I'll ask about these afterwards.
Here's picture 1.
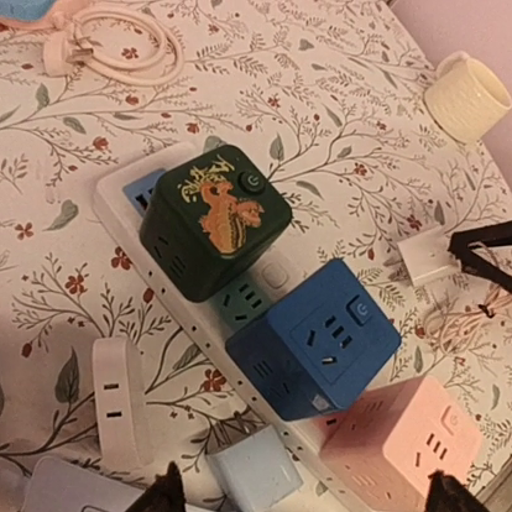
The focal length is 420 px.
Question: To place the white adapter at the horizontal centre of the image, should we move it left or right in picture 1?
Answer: right

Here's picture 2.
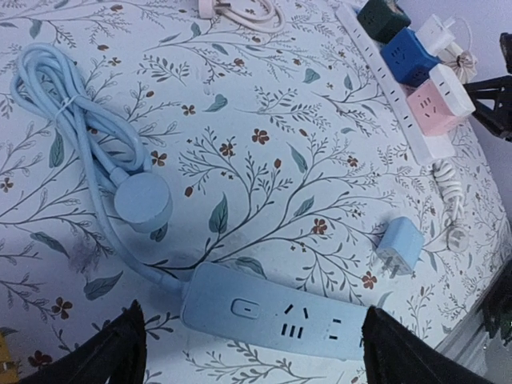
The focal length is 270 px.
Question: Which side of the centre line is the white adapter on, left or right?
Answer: right

